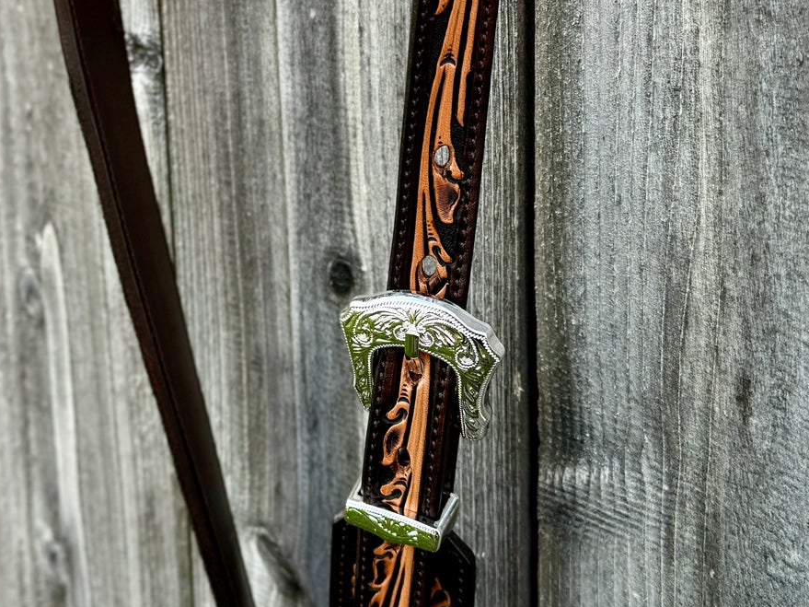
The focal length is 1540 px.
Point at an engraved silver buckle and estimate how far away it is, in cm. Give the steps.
Location: (418, 341)
Endpoints: (406, 546), (425, 296)
Span in the image = √((425 - 406)² + (546 - 296)²) = 251 px
Real span ≈ 6.2 cm
Distance from the camera = focal length · real span / span in the image = 1540 · 6.2 / 251 = 38.0 cm
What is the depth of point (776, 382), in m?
0.402
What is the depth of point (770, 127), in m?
0.391
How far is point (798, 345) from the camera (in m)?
0.397
